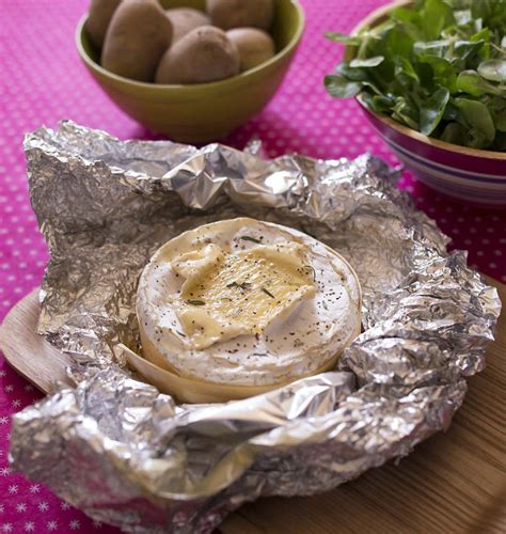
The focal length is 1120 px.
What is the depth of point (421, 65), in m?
0.668
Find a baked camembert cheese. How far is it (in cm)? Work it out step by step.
Position in the image: (246, 305)
Opposite edges: (137, 305), (359, 303)
Apparent size = √((359 - 137)² + (305 - 303)²) = 222 px
Real size ≈ 11.6 cm
Depth = focal length · real size / apparent size = 1120 · 11.6 / 222 = 58.5 cm
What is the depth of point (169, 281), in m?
0.601
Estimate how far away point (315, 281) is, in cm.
60.2
